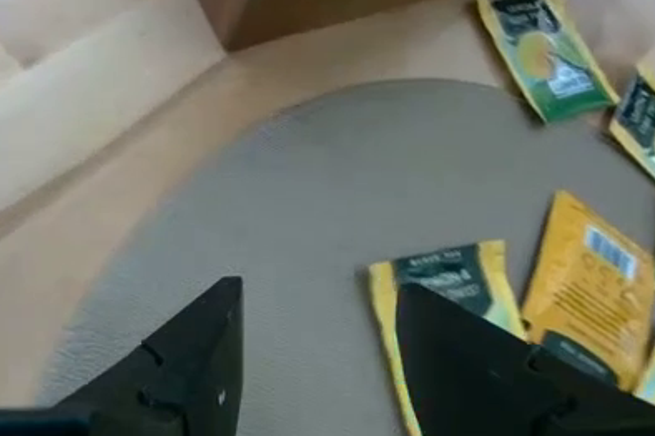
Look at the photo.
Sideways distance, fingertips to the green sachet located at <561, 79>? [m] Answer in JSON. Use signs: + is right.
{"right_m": 0.132}
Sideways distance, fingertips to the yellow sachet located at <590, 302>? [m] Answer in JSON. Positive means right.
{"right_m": 0.125}
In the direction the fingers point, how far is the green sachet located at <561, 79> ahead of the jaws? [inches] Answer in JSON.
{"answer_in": 7.1}
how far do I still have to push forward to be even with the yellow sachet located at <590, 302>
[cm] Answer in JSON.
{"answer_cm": 10.8}
